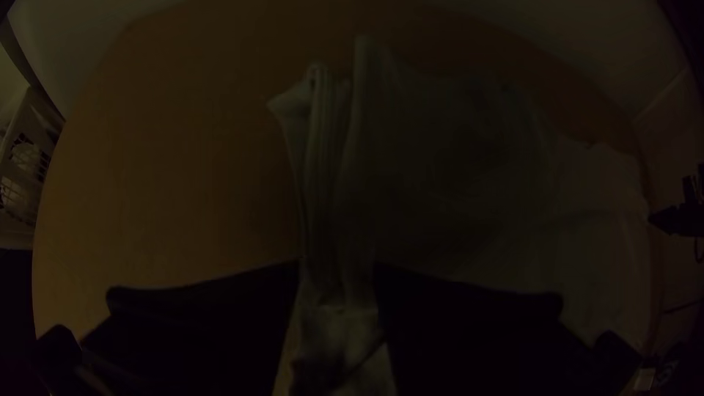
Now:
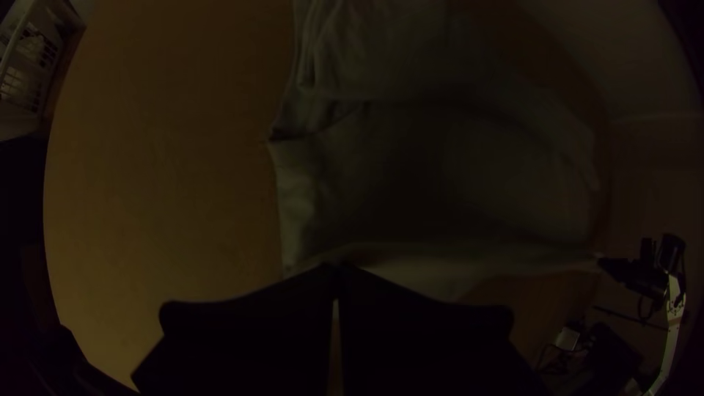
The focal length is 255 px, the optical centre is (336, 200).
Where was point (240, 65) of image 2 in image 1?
[219, 247]
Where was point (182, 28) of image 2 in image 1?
[136, 182]
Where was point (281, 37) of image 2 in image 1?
[270, 186]
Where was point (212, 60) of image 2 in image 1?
[178, 239]
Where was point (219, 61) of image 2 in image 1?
[188, 240]
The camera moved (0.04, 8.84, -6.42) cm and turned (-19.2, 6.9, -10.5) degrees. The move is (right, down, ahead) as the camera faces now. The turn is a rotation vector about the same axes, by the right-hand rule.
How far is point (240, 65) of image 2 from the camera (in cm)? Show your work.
Match in image 1: (219, 247)
Lens distortion: too large to triangulate
Estimated depth ~ 19.0 cm
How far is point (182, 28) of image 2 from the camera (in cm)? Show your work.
Match in image 1: (136, 182)
Lens distortion: too large to triangulate
Estimated depth ~ 17.2 cm
